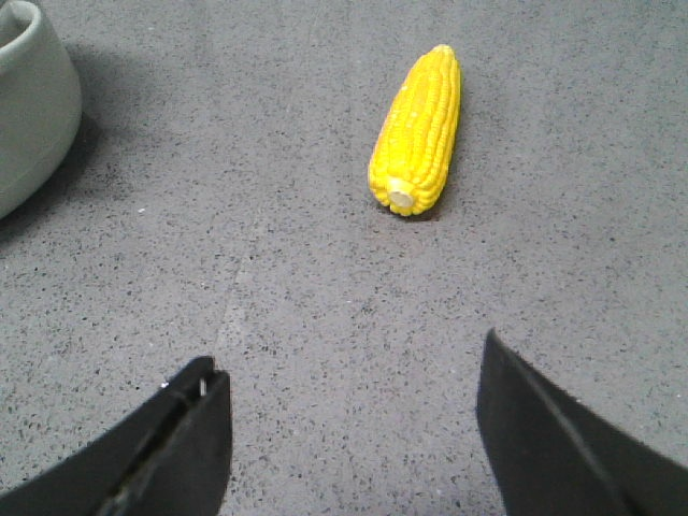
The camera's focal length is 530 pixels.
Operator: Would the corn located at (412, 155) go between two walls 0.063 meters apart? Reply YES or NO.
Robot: YES.
